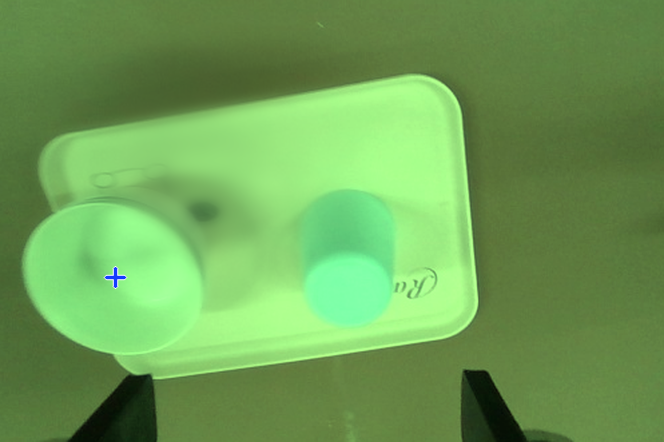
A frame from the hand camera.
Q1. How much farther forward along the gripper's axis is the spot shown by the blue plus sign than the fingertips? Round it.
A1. 23cm

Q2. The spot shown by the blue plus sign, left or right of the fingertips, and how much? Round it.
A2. Left: 17cm

